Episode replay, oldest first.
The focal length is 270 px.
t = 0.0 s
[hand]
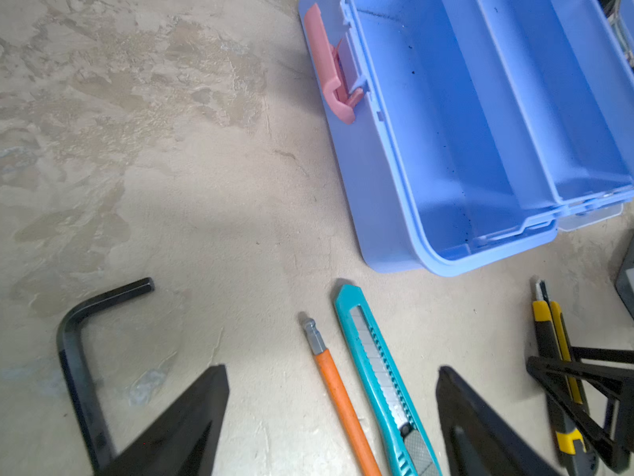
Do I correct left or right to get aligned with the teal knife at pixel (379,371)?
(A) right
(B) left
(A)
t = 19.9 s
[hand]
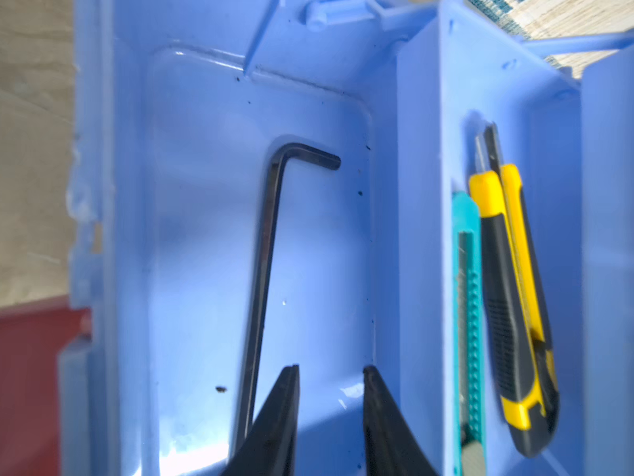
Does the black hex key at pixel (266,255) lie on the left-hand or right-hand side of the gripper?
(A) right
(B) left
(B)
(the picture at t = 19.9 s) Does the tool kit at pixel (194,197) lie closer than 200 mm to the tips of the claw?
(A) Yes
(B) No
(A)
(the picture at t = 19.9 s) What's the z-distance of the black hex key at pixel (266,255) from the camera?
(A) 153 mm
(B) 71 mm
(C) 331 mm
(A)
